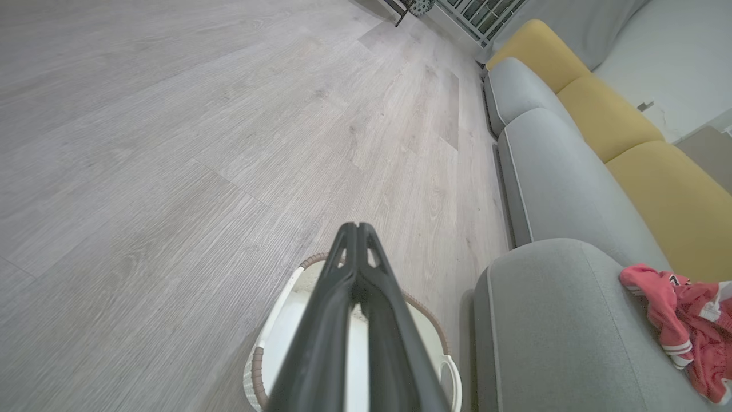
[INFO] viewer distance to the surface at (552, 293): 55.0 cm
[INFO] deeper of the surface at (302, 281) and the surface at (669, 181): the surface at (669, 181)
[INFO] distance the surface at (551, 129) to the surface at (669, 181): 61.6 cm
